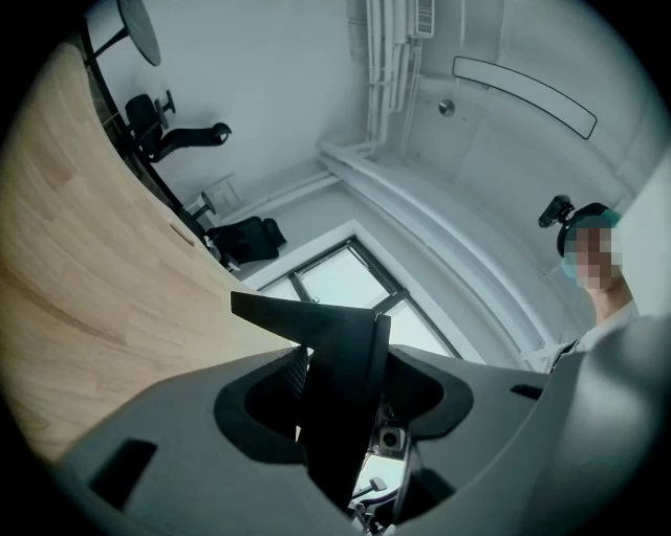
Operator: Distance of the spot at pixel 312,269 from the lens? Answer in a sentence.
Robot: That's 1.89 metres.
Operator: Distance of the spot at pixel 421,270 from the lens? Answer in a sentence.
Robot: That's 1.40 metres.
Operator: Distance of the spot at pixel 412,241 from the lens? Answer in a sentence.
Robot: That's 1.52 metres.
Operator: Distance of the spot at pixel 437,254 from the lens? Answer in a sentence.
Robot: That's 1.28 metres.
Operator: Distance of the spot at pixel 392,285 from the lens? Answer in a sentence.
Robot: That's 1.64 metres.
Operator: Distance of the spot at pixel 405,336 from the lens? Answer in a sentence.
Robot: That's 1.46 metres.
